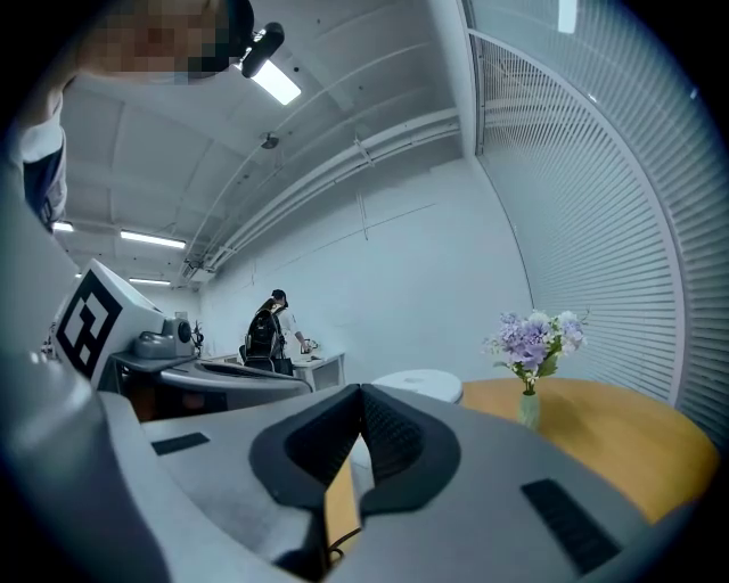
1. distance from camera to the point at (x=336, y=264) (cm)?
It's 197.3 cm away.
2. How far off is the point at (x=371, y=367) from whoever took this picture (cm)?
I'd estimate 174.2 cm.
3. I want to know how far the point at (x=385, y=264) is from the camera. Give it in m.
Around 1.718 m.
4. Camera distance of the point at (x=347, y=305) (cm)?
It's roughly 188.5 cm from the lens.
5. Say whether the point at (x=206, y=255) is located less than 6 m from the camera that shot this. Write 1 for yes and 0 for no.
1
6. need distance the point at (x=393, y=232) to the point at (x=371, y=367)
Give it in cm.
Looks like 142.9 cm.
